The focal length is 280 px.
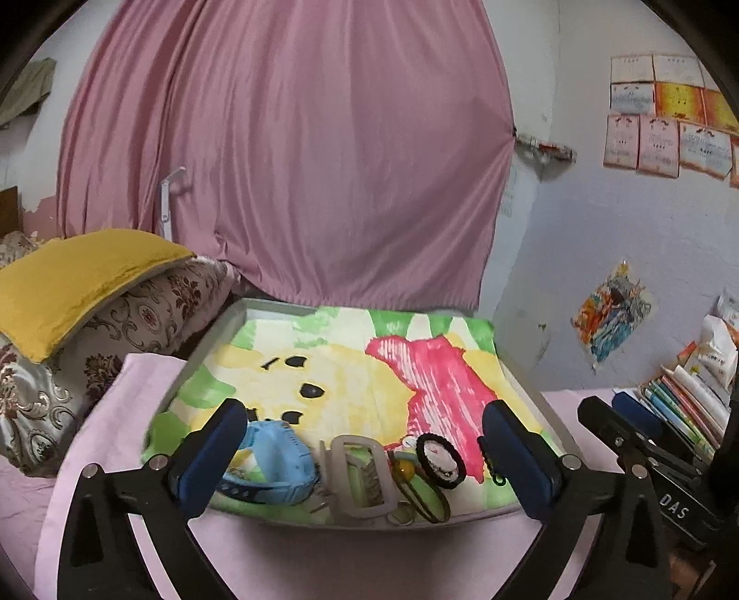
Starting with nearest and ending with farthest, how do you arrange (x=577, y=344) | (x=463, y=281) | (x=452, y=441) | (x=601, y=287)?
(x=452, y=441) → (x=601, y=287) → (x=577, y=344) → (x=463, y=281)

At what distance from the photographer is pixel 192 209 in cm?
105.3

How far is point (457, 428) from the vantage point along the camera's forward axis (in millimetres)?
249

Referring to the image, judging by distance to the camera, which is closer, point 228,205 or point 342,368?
point 342,368

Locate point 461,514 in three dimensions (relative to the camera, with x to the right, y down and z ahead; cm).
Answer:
(7.1, 14.2, 16.5)

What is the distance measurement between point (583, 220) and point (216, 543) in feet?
4.71

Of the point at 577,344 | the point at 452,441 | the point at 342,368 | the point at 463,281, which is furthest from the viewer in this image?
the point at 463,281

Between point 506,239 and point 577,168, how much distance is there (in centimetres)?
56.1

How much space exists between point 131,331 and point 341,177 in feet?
3.11

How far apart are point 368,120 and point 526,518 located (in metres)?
1.25

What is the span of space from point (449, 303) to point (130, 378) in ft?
4.56

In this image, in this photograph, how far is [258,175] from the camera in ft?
3.36

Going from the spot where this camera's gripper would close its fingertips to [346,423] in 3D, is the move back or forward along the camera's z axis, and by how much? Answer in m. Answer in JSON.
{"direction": "forward", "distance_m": 0.099}

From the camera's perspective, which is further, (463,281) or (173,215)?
(463,281)

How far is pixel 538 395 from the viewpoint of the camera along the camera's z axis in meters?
0.27

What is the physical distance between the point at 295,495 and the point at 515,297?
4.960ft

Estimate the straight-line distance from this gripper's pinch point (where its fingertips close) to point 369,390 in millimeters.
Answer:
150

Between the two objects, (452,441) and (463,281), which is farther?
(463,281)

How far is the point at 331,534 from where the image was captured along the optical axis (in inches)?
5.57

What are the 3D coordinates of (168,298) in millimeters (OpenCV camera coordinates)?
(-493, -59, 589)

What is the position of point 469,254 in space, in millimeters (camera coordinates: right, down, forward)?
(513, -330, 1306)

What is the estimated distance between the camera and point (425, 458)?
0.618ft

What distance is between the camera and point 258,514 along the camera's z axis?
0.12 metres

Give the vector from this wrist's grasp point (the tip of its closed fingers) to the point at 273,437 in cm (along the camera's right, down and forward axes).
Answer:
(-5.5, 3.5, 2.4)

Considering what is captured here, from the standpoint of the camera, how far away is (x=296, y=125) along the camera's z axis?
0.93 m

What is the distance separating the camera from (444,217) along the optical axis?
3.924ft

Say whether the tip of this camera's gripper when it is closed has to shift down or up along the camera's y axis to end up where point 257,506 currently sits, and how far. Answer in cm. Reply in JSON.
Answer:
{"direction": "down", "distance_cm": 6.7}
